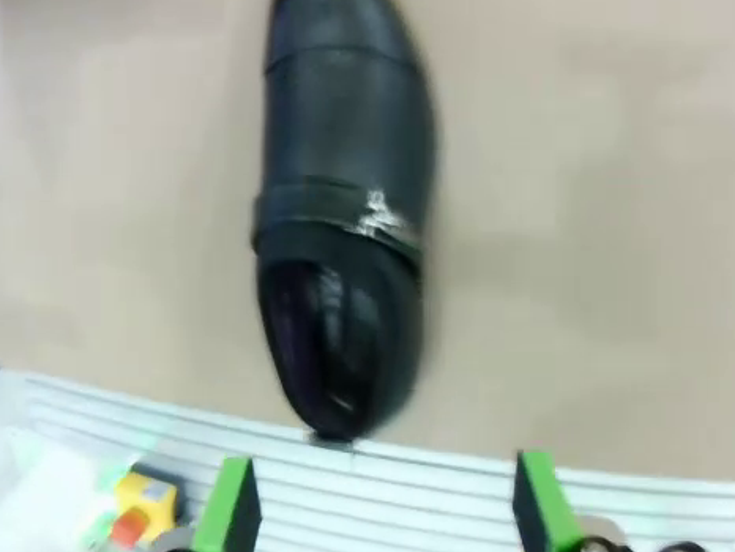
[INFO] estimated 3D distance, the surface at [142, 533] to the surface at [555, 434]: 19 in
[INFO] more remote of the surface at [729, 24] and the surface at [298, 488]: The surface at [298, 488]
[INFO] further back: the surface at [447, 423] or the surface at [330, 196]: The surface at [447, 423]
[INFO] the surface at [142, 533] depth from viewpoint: 23 in
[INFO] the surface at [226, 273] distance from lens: 15 in
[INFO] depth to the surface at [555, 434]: 14 in
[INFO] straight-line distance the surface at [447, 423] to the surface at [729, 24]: 12 in
